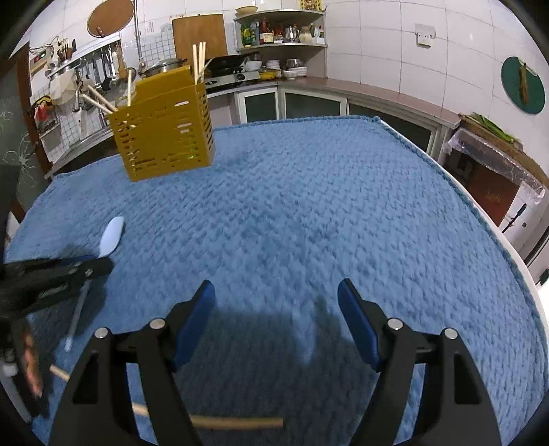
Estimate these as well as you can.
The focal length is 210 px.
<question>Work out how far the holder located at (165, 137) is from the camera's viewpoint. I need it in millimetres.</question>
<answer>262</answer>
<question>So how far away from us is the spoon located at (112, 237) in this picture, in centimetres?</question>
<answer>18.9</answer>
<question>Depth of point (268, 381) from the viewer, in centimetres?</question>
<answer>10.7</answer>
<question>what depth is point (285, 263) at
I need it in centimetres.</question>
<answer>17.4</answer>
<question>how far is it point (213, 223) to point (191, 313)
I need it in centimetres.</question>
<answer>14.1</answer>
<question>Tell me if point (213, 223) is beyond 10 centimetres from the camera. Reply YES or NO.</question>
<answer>YES.</answer>
